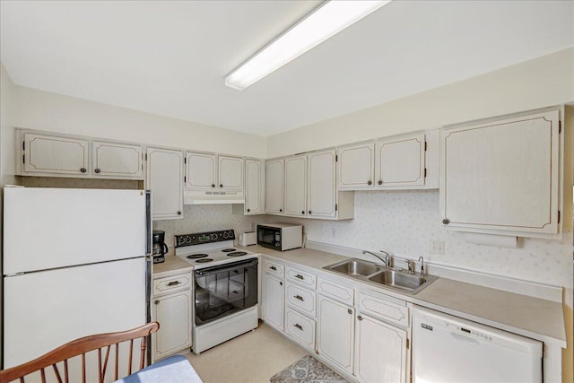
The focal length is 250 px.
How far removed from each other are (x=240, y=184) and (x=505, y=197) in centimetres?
266

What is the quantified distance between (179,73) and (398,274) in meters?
2.50

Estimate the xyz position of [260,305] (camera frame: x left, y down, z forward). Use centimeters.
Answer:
(32, 140, 305)

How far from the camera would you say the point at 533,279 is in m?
1.75

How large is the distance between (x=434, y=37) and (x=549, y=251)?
163 cm

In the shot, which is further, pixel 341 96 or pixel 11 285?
pixel 341 96

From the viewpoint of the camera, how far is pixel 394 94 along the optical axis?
2.15 metres

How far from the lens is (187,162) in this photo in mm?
2836

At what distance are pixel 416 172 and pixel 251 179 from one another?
82.3 inches

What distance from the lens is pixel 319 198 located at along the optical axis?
2.83 m

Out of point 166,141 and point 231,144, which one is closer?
point 166,141

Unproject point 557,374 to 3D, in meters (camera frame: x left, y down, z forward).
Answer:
(-1.37, 0.93, 1.26)

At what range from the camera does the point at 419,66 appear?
66.2 inches

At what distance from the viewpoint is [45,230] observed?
1.64 metres

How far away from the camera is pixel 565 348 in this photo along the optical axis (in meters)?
1.28

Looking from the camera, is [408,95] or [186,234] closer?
[408,95]

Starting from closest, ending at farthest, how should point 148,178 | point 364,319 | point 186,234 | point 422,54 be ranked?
1. point 422,54
2. point 364,319
3. point 148,178
4. point 186,234

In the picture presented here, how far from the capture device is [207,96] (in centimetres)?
221

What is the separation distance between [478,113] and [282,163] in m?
2.13

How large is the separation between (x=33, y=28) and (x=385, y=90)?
89.5 inches

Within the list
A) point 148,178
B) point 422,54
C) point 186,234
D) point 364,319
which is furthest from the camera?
point 186,234

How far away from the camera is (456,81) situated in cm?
189

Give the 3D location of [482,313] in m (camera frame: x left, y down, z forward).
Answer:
(-1.19, 0.74, 1.51)
